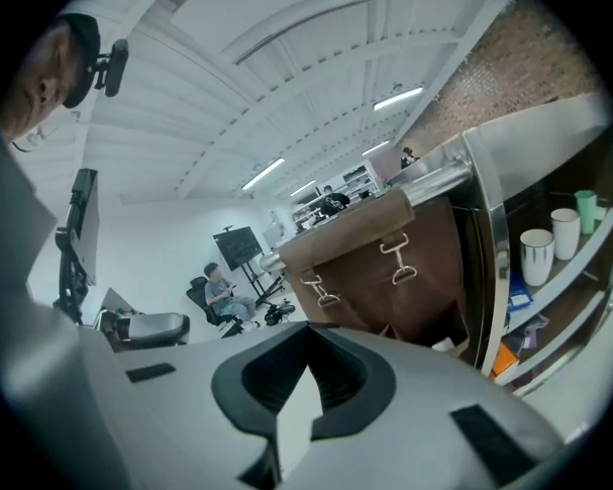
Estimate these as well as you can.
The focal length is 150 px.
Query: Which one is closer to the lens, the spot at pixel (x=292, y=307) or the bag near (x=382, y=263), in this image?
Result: bag near (x=382, y=263)
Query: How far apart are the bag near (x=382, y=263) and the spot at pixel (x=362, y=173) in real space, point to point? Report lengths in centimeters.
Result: 483.8
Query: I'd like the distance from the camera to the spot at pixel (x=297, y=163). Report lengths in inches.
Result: 155.3
